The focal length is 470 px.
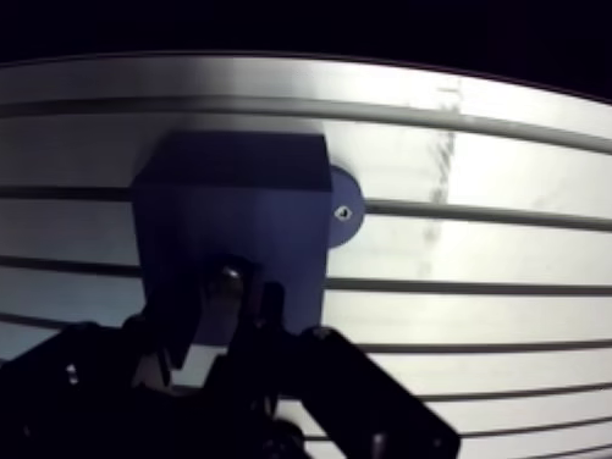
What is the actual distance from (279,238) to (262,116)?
7.7 centimetres

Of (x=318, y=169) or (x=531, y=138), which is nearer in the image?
(x=318, y=169)

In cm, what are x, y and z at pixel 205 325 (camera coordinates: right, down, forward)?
(-4.1, 3.9, 18.7)

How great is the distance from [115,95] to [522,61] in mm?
215

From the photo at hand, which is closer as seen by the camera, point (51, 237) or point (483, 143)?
point (483, 143)

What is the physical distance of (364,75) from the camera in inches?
8.33

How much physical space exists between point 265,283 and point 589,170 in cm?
19.6

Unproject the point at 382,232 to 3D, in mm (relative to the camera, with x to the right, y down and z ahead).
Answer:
(42, 2, 252)

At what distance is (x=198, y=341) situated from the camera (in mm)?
190

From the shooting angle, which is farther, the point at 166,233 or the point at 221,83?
the point at 221,83

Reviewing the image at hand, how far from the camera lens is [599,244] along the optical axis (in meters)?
0.256

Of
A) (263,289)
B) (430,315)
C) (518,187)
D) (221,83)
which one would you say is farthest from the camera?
(430,315)

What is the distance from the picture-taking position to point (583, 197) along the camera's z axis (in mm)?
240

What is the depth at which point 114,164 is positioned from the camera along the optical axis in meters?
0.232

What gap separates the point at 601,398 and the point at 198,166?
379 mm

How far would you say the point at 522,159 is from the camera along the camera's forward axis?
230 millimetres

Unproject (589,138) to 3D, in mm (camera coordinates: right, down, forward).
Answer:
(161, -53, 228)

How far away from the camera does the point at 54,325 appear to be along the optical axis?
28.8 centimetres

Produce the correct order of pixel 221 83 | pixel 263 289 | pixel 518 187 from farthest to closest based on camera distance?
pixel 518 187, pixel 221 83, pixel 263 289

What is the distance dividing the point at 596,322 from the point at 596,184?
0.114 m

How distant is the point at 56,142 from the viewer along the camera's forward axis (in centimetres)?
22.5

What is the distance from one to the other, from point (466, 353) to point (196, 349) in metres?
0.181

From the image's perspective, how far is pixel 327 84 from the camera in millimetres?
214
